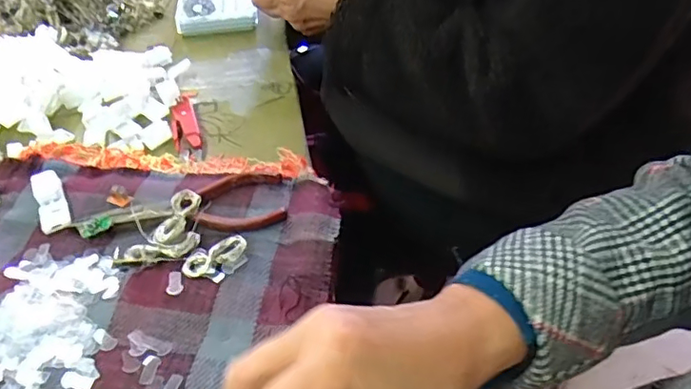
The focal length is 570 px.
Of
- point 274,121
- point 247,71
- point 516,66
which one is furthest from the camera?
point 247,71

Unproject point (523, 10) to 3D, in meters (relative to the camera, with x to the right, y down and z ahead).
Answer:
(0.150, -0.155, 0.479)

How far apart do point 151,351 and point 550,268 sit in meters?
0.23

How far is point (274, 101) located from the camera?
557 millimetres

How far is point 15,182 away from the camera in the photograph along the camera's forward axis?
452 millimetres

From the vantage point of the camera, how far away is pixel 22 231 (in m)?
0.41

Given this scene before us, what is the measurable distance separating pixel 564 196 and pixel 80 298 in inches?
17.36

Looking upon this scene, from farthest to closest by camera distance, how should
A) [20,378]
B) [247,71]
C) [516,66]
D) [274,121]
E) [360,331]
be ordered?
1. [247,71]
2. [274,121]
3. [516,66]
4. [20,378]
5. [360,331]

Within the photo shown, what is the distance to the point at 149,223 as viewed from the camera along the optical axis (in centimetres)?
40.8

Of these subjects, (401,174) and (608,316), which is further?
(401,174)

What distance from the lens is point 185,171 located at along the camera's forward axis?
467 millimetres

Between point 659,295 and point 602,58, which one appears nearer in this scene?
point 659,295

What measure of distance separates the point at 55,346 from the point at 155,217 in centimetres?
10.8

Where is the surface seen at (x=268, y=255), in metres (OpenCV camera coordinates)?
(-0.053, 0.042, 0.389)

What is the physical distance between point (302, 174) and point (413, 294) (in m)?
0.66

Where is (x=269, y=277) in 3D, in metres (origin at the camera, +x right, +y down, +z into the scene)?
(-0.050, 0.055, 0.374)

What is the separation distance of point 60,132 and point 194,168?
6.32 inches

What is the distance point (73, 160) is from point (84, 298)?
15.6 cm

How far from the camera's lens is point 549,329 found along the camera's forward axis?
283 mm

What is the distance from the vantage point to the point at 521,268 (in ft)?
0.99

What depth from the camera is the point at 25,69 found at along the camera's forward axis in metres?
0.56

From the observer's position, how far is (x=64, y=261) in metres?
0.39
